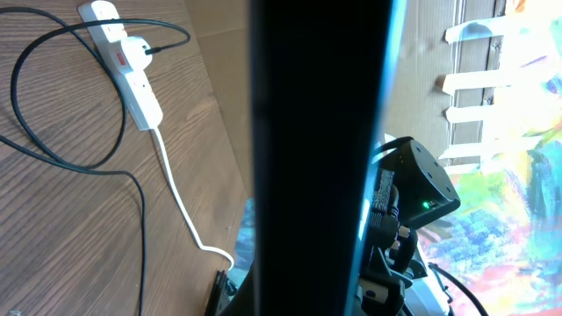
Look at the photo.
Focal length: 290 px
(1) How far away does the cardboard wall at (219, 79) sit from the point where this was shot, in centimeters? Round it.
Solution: 90
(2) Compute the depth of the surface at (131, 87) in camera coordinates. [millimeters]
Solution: 464
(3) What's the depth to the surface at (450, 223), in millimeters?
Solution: 1156
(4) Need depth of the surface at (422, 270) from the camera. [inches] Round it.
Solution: 12
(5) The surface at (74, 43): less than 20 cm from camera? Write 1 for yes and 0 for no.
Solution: 0
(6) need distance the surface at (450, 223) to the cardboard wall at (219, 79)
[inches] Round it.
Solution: 41
